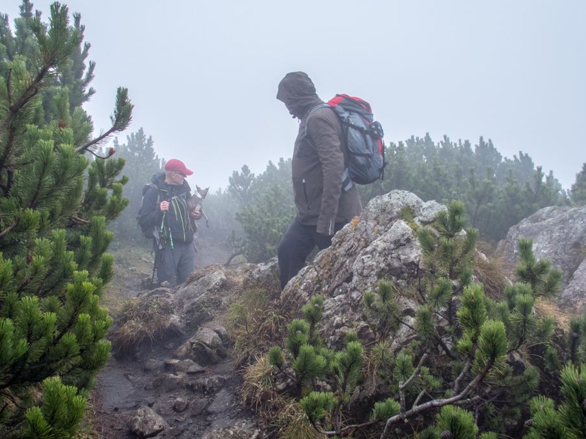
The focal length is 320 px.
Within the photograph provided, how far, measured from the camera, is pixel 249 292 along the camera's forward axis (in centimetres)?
520

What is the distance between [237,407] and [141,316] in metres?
2.94

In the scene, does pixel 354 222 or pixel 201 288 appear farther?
pixel 201 288

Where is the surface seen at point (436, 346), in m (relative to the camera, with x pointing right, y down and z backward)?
(1.23, 1.09, -2.67)

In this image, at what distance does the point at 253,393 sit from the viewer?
3269 mm

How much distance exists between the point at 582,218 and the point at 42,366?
8844 mm

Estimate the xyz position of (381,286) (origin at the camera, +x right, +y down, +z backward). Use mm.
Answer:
(751, 574, -2668)

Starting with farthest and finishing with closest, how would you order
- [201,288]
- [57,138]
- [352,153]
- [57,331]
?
1. [201,288]
2. [352,153]
3. [57,138]
4. [57,331]

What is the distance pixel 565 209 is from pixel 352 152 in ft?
19.9

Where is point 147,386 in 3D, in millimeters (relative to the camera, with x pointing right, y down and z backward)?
(-1810, 2096, -4013)

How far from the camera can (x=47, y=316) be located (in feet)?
5.61

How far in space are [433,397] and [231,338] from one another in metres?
3.05

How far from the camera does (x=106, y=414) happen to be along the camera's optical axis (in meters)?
3.33

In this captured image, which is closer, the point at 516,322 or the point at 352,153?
the point at 516,322

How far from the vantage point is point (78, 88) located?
6399mm

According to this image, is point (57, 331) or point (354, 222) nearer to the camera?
point (57, 331)

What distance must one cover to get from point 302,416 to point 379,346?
0.91 m

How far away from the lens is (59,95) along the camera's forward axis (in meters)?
3.16

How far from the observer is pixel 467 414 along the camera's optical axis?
4.41ft

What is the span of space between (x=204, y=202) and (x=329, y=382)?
59.9 feet

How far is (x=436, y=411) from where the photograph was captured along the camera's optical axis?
2.45 meters

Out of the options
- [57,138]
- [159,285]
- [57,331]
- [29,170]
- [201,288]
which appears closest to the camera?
[57,331]

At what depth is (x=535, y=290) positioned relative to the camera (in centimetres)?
254
